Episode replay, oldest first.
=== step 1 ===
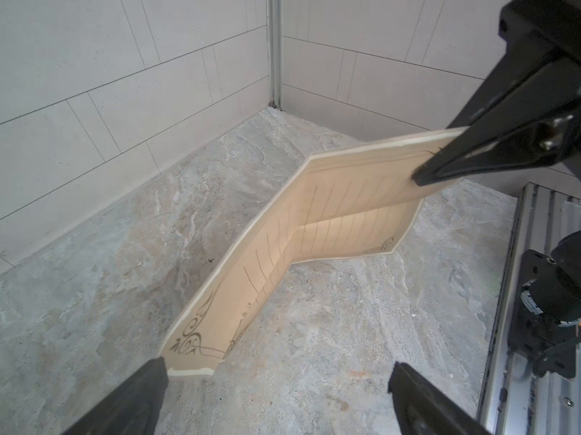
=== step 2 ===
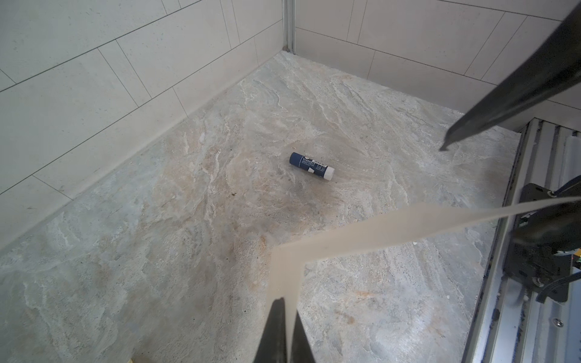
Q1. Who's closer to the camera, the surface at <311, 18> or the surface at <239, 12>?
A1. The surface at <239, 12>.

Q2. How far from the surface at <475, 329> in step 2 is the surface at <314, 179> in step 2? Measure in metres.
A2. 0.331 m.

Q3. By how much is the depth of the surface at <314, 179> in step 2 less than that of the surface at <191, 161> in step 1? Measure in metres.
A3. 0.192 m.

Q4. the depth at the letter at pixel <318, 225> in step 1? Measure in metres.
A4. 0.207 m.

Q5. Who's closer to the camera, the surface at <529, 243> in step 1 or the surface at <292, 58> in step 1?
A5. The surface at <529, 243> in step 1.

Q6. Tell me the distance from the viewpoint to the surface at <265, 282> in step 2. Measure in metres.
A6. 0.338 m.

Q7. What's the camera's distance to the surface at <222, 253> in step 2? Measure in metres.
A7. 0.367 m.

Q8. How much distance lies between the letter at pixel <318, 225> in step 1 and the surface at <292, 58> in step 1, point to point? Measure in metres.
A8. 0.719 m.

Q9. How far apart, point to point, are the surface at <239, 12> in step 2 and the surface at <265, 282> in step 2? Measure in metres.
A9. 0.663 m.

